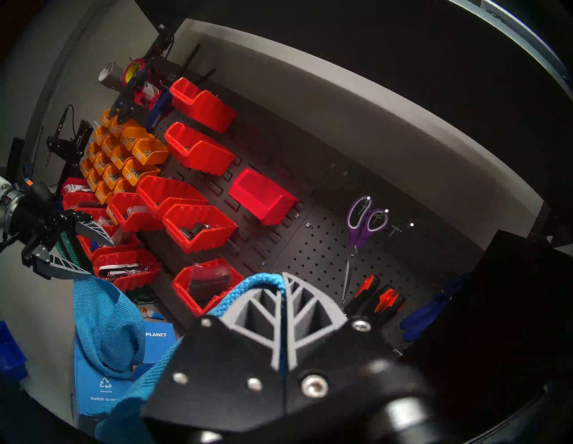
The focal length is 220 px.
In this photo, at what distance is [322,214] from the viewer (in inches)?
20.57

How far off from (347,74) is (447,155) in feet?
1.23

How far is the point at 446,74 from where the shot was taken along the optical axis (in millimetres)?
300

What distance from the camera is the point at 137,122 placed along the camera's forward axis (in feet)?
2.48

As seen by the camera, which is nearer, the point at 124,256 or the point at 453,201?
the point at 453,201

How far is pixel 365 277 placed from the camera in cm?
48.6

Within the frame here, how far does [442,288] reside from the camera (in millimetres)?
429

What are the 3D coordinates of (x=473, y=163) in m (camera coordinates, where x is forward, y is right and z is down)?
(0.506, 0.510, -0.152)

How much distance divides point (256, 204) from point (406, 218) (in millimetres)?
329

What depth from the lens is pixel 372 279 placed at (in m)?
0.46

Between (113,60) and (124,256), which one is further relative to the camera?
(113,60)

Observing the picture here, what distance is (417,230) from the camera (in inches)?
17.88

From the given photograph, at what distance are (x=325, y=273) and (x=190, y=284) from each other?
0.31 metres

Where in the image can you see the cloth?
[136,393]

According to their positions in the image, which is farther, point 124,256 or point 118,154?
point 118,154

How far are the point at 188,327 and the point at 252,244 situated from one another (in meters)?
0.33

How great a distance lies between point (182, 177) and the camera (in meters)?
0.67

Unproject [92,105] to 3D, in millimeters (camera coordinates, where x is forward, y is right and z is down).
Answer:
(1130, -1206, -732)
